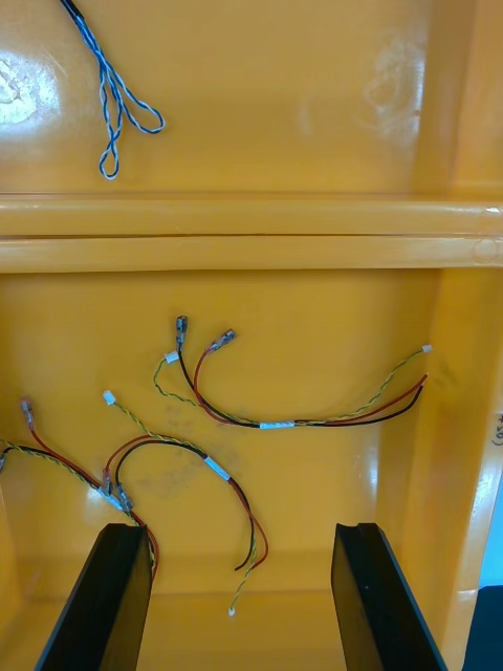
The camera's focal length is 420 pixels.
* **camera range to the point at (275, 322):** 266 millimetres
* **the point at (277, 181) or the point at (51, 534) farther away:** the point at (51, 534)
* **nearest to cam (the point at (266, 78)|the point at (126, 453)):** the point at (266, 78)
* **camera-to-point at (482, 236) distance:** 191 millimetres
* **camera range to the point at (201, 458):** 293 millimetres
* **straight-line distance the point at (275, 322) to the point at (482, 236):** 124 millimetres
